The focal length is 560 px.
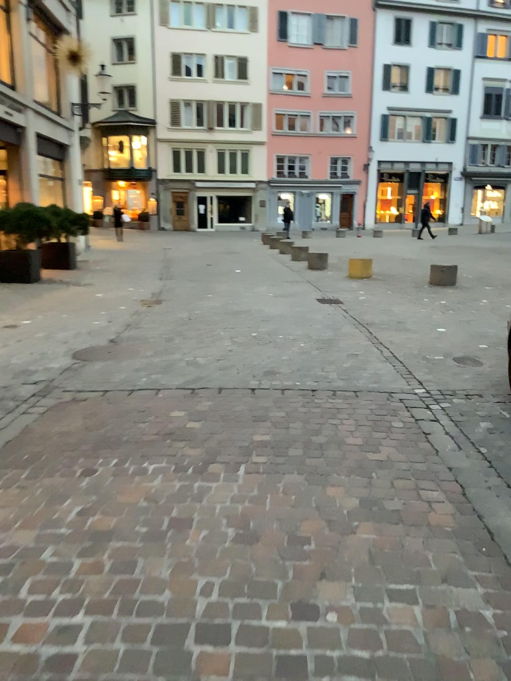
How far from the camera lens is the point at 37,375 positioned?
4812 millimetres

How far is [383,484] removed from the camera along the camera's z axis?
9.38 feet

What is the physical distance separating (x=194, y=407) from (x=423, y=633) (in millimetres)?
2448

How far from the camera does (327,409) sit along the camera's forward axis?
3.96 meters

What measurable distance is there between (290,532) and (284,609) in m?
0.50

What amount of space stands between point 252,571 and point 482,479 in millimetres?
1461

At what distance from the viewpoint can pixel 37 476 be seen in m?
3.02

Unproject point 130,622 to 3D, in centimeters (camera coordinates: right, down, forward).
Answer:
(-41, 95, 185)

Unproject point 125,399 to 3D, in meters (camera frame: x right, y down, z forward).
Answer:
(-0.97, 0.50, 4.23)

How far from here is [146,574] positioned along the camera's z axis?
2105mm

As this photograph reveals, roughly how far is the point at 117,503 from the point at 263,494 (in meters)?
0.70

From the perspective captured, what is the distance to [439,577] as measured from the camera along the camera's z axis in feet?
6.94

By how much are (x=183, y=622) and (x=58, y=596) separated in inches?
19.1

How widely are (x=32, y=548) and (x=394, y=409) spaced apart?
256 cm

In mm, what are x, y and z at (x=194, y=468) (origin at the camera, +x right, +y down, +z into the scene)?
(-323, 727, 3029)

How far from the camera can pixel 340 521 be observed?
8.20 feet

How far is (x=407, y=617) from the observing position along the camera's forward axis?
1.89 m

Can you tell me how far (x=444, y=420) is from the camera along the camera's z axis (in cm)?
380
